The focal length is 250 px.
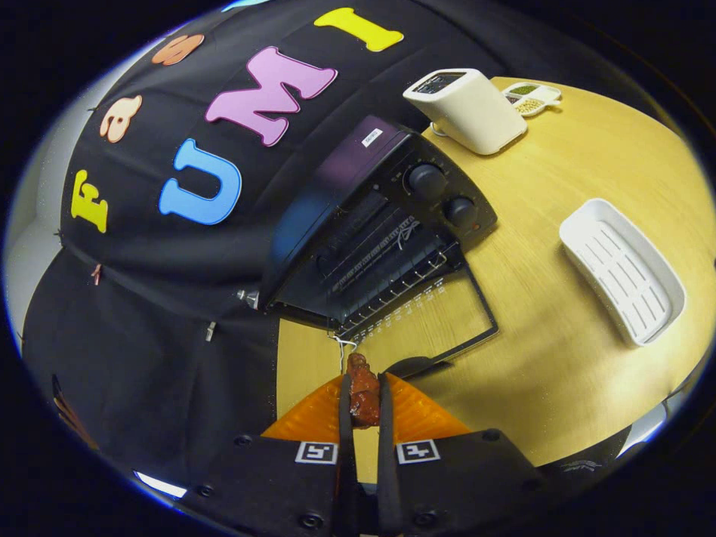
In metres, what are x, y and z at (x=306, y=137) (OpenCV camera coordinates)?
(-0.158, -0.460, 0.643)

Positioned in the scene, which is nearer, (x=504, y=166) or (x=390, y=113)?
(x=504, y=166)

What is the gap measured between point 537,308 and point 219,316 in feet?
3.560

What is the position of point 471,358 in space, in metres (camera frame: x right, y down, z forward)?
(0.131, 0.118, 0.247)

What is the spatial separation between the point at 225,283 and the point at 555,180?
1103 millimetres

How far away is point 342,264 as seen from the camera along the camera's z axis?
0.440m

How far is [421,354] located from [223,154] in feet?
2.682

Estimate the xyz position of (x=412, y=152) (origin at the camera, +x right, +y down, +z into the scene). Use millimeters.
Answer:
(49, -121, 198)

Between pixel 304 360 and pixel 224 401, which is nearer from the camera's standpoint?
pixel 304 360

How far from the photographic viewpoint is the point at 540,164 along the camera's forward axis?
0.255m

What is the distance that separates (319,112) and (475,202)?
617 mm

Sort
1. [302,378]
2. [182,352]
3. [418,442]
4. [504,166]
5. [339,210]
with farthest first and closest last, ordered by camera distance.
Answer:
1. [182,352]
2. [302,378]
3. [504,166]
4. [339,210]
5. [418,442]

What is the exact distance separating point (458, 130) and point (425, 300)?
0.314 metres

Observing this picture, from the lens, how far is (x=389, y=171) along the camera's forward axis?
207mm

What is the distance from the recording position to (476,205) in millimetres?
248

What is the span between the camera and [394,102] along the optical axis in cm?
58.4

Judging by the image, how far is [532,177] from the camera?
26.3 centimetres

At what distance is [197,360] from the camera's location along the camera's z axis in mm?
773

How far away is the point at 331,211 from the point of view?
24.0cm

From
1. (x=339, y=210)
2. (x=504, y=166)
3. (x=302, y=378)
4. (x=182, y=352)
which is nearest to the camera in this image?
(x=339, y=210)

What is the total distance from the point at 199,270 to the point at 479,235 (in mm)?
996

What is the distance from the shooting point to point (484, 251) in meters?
0.297

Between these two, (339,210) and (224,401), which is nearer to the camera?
(339,210)
